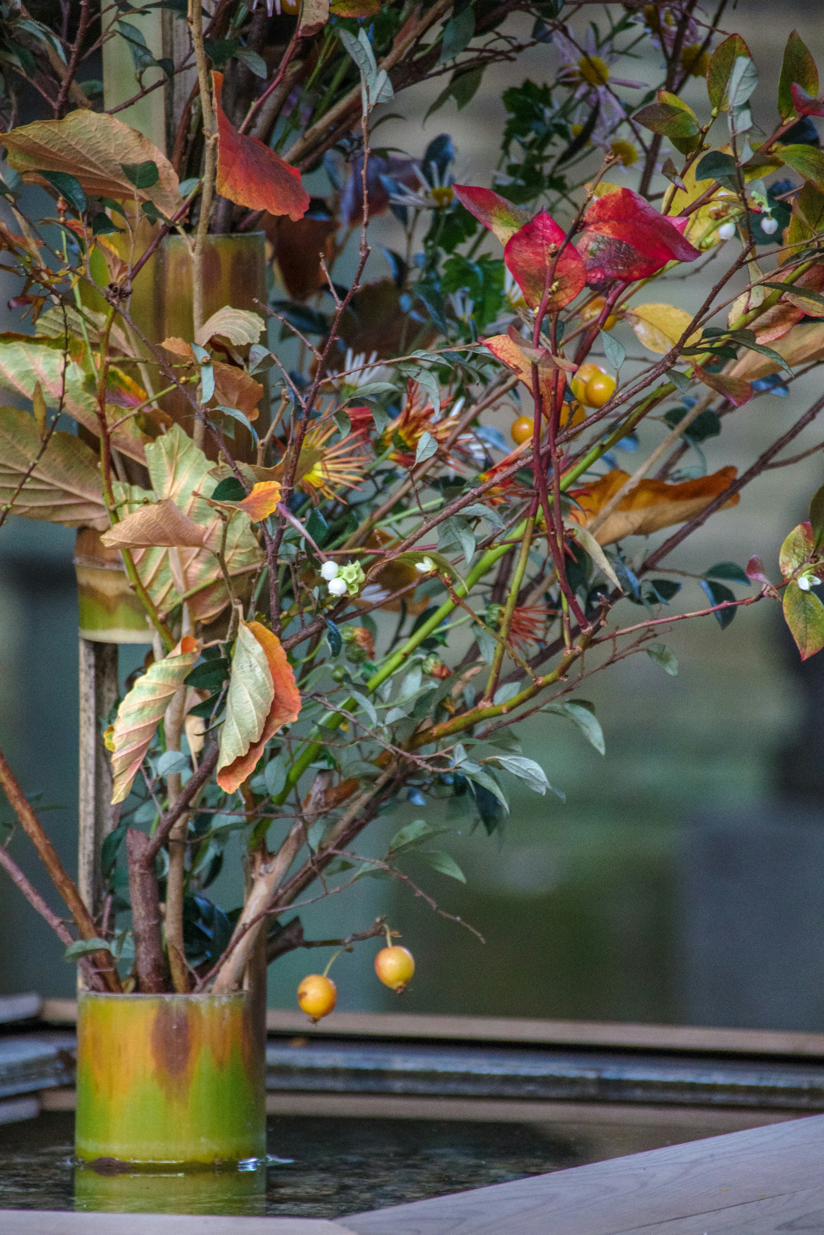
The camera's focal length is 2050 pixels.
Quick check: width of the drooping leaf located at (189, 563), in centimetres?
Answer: 6.5 centimetres
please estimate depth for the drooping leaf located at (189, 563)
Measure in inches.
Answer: 45.9 inches
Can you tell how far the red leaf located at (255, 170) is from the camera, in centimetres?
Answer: 102.9 centimetres
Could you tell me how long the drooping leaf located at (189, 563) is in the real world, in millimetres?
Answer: 108 millimetres
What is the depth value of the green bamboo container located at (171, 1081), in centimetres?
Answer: 116.1 centimetres
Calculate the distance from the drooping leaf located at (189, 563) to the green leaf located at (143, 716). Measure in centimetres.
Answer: 11.3 centimetres
